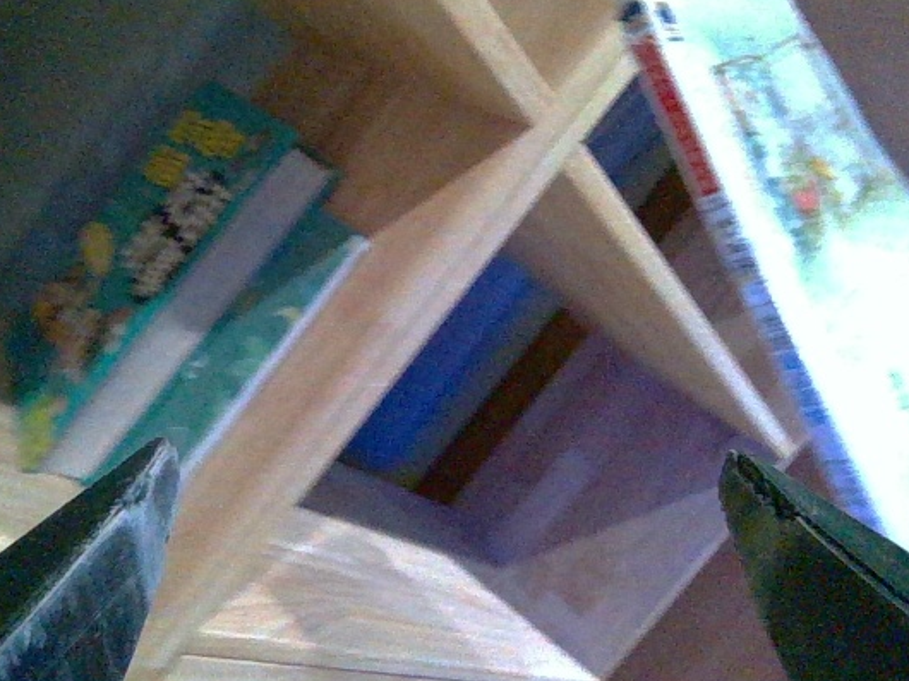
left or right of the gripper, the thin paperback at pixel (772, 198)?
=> Right.
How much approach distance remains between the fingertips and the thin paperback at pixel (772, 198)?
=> 12.3 centimetres.
